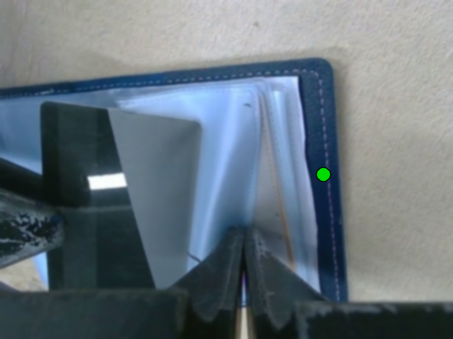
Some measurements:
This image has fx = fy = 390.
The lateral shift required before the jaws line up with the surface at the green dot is 2.7cm right.
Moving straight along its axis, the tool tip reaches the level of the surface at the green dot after 0.7cm.
